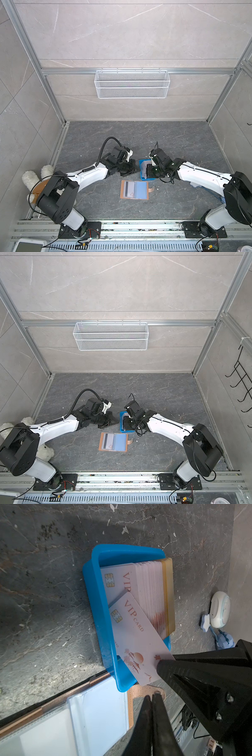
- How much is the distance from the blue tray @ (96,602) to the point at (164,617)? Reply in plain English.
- Straight line: 7.8 centimetres.
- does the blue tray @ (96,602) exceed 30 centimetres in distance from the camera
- nope
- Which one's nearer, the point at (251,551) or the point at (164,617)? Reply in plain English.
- Going with the point at (164,617).
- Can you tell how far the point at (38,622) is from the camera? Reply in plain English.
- Roughly 13.3 centimetres from the viewpoint.
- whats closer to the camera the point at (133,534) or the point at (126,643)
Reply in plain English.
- The point at (126,643) is closer to the camera.
